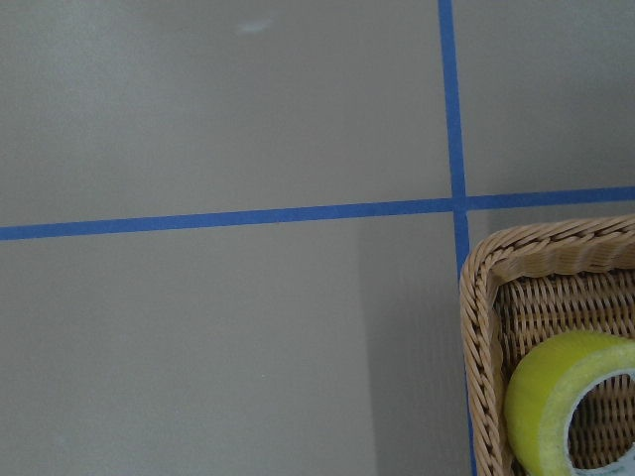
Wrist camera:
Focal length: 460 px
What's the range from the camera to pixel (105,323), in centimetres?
34.5
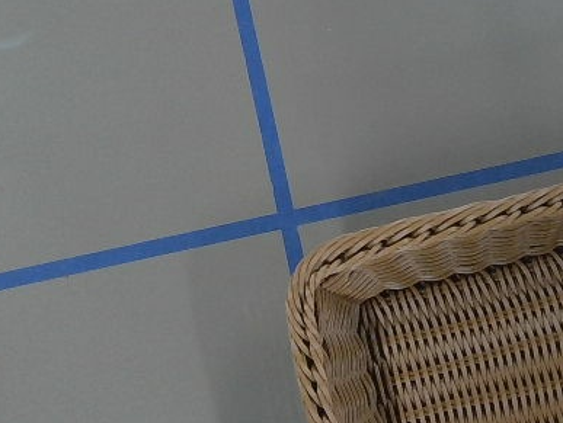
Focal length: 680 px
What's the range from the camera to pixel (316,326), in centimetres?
33.6
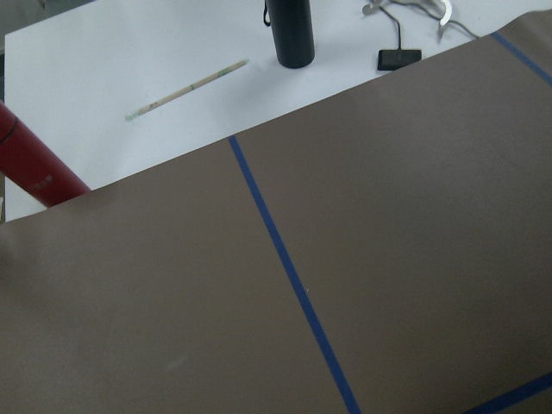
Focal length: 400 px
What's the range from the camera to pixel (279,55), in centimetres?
73.1
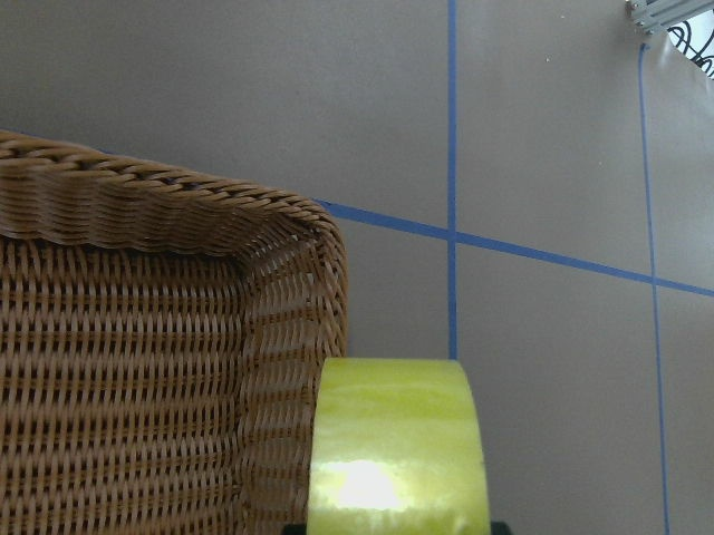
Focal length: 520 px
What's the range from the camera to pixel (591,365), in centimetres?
58.5
